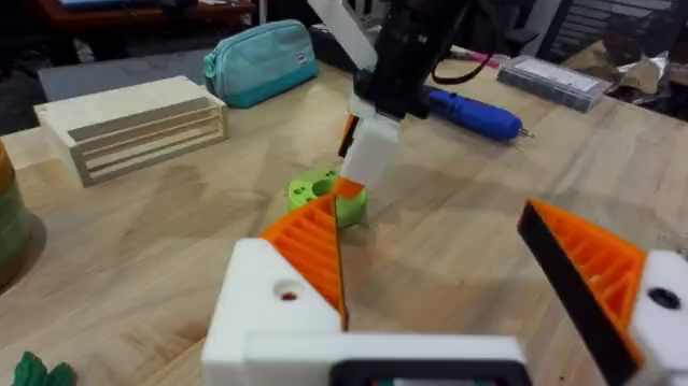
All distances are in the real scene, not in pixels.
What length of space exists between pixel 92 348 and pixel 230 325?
0.227 meters

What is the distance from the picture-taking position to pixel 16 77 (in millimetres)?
2319

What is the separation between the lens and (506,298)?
369 millimetres

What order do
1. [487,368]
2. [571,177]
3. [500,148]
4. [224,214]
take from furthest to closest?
[500,148] > [571,177] > [224,214] > [487,368]

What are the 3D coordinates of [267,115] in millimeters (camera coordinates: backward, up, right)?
(-604, 119, -118)

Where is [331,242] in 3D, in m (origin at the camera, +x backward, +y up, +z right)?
(-0.166, -0.021, -0.005)

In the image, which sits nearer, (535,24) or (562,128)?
(562,128)

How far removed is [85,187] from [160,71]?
3.435ft

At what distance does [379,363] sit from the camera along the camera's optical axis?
0.324 ft

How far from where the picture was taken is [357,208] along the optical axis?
0.418 meters

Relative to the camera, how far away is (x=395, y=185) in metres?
0.494

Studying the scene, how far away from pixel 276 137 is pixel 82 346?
1.130 ft

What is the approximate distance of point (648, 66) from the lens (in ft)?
4.101

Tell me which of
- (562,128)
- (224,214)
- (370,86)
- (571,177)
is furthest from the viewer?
(562,128)

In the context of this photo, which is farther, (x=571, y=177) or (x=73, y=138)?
(x=571, y=177)

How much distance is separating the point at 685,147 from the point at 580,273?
755 mm

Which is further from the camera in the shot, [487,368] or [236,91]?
[236,91]

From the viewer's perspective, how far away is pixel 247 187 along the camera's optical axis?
0.457 metres

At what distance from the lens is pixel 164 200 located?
0.422 metres

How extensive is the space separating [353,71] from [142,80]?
2.779 ft

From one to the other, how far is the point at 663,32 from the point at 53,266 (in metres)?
1.795

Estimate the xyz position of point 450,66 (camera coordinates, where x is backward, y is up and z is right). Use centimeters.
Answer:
(-88.3, 28.5, 23.9)

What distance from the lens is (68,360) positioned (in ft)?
0.906
